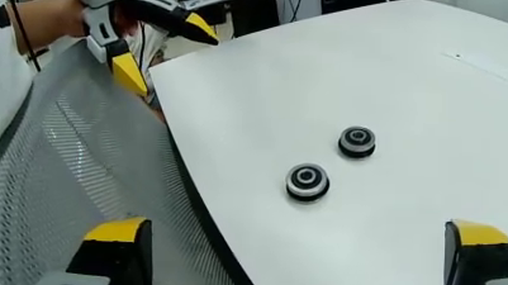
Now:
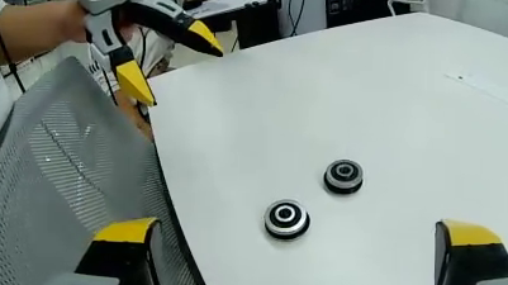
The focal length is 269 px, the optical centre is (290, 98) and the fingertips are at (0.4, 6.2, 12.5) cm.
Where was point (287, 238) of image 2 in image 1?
[308, 199]
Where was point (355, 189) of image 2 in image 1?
[368, 153]
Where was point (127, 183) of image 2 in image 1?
[139, 164]
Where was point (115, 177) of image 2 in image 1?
[127, 160]
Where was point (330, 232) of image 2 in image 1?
[347, 195]
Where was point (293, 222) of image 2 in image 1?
[313, 184]
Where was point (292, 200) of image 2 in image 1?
[311, 164]
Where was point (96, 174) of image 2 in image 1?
[108, 157]
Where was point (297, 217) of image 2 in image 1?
[317, 179]
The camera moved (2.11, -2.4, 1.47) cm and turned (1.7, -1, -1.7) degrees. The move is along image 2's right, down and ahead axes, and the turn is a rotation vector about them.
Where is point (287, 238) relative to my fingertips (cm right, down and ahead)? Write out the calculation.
Match in image 1: (308, 199)
Lens distortion: too large to triangulate
Depth: about 22.8 cm
Right of the camera: about -0.3 cm
Down from the camera: about 13.1 cm
From the fingertips = (right, down, depth) - fingertips = (-0.3, 13.1, 22.8) - (0.4, 6.2, 12.5) = (-0.7, 6.9, 10.3) cm
If I closed now, would that point be between the fingertips? no
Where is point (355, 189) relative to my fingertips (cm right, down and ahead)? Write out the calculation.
Match in image 1: (368, 153)
Lens distortion: too large to triangulate
Depth: about 27.6 cm
Right of the camera: about 7.1 cm
Down from the camera: about 9.9 cm
From the fingertips = (right, down, depth) - fingertips = (7.1, 9.9, 27.6) - (0.4, 6.2, 12.5) = (6.7, 3.7, 15.1) cm
If I closed now, would that point be between the fingertips? no
